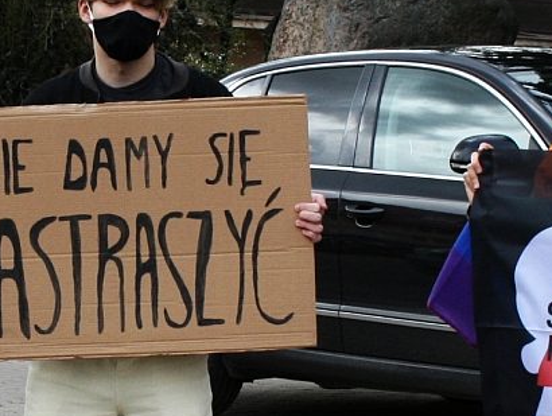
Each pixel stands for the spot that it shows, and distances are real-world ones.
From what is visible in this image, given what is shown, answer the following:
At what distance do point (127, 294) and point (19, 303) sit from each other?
10.1 inches

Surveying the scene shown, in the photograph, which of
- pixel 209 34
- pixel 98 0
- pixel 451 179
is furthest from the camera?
pixel 209 34

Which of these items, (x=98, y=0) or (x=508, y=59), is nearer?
(x=98, y=0)

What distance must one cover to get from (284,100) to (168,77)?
287 mm

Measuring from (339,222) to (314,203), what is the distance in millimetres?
3752

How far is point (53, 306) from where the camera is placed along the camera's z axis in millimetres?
4592

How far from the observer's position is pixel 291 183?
464 cm

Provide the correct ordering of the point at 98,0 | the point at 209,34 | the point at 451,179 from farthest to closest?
the point at 209,34, the point at 451,179, the point at 98,0

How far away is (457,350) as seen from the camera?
26.1ft

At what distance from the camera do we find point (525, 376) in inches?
181

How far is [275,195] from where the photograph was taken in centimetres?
463

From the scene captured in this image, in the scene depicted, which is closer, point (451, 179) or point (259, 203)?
point (259, 203)

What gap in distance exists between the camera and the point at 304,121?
4.63 meters

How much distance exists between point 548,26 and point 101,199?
106ft

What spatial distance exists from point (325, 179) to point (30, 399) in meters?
4.14

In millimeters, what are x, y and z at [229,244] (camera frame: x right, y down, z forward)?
(-112, 87, 4634)

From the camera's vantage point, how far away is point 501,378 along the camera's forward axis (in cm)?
464

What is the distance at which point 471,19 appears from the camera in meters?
14.5

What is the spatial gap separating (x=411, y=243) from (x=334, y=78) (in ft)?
3.67

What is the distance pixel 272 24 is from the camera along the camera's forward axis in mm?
25419

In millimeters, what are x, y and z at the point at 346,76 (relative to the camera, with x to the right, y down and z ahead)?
(322, -602, 8788)

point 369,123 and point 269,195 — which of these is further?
point 369,123

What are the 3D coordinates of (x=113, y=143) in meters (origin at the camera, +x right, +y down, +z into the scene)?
(-0.39, -0.15, 4.62)
